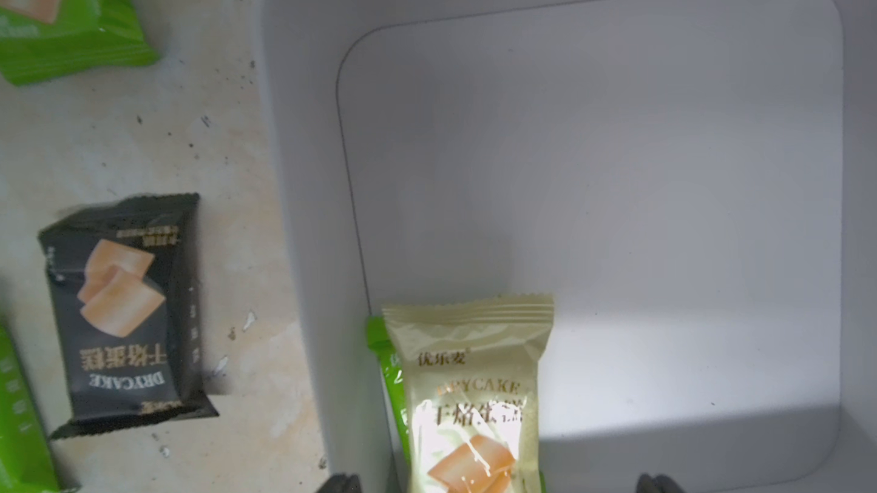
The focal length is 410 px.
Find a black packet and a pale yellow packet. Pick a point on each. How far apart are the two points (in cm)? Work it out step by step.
Black packet: pixel (119, 251), depth ≈ 14.1 cm
Pale yellow packet: pixel (471, 349), depth ≈ 12.2 cm
Offset in the image plane ≈ 12.5 cm
Depth offset = 14.1 - 12.2 = 1.9 cm
Distance = √(offset in the image plane² + depth offset²) = √(12.5² + 1.9²) = 12.6 cm
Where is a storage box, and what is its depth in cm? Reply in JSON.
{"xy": [681, 104], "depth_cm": 14.5}
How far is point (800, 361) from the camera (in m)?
0.160
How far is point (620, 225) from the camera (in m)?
0.149
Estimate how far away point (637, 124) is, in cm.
14.5
